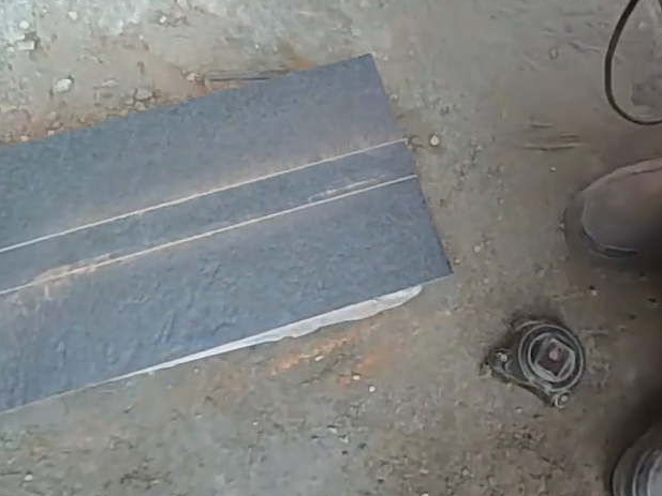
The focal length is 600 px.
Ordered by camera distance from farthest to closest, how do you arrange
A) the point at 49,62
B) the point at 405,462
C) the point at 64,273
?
the point at 49,62 > the point at 405,462 > the point at 64,273

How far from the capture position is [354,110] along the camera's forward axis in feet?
1.735

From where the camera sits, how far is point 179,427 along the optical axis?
554mm

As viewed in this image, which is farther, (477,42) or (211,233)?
(477,42)

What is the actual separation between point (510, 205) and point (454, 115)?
0.113 metres

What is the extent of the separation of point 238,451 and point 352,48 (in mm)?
425

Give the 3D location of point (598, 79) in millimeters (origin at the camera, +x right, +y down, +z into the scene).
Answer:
(292, -184, 658)

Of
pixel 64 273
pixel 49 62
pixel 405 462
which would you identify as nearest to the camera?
pixel 64 273

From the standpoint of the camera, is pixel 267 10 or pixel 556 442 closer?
pixel 556 442

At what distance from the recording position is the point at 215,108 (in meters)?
0.528

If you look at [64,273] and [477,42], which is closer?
[64,273]

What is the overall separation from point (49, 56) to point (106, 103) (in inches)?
3.03

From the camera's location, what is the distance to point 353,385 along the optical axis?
55.4 centimetres

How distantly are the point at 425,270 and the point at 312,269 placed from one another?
0.093m

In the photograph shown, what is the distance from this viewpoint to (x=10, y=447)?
1.793 ft

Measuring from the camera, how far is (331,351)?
22.07 inches

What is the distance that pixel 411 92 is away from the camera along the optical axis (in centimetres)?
64.0

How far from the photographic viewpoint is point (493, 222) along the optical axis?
60.6 cm

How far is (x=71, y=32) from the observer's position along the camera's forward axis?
0.616m

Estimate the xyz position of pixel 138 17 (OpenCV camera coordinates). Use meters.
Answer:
(-0.200, -0.240, 0.622)

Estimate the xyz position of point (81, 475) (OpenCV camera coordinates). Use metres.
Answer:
(-0.225, 0.205, 0.543)

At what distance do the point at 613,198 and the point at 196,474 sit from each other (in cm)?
47.0

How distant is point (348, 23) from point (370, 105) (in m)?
0.169
